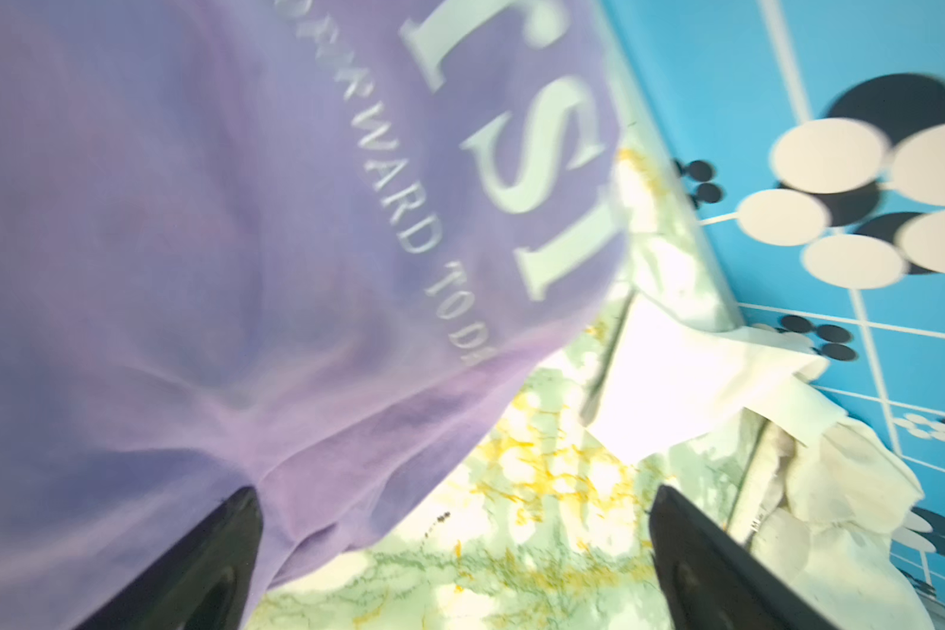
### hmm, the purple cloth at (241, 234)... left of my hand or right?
Looks like left.

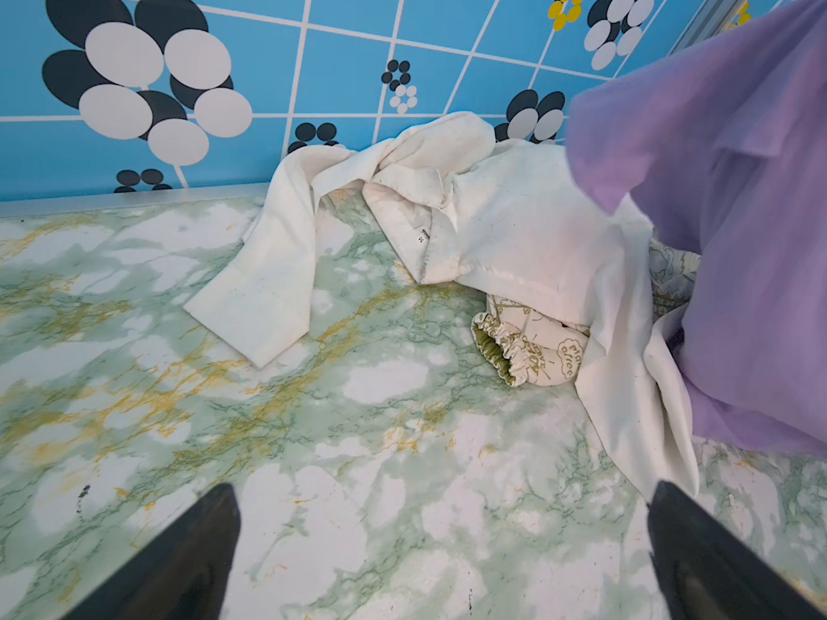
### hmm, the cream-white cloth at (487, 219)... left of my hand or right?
Looks like right.

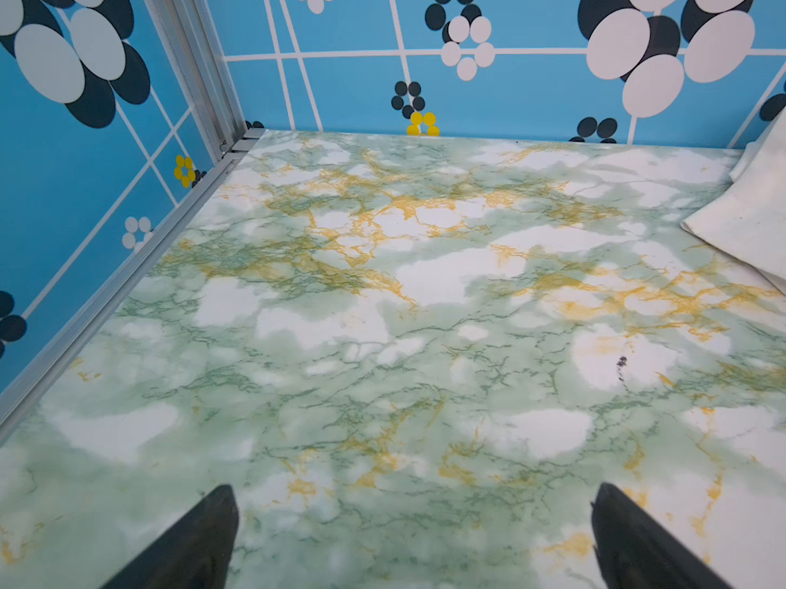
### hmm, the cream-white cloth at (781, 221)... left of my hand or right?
Looks like right.

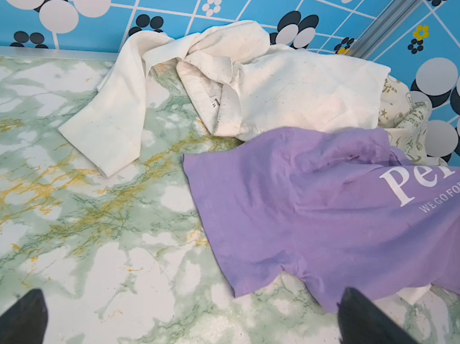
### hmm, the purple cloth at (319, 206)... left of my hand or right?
Looks like right.

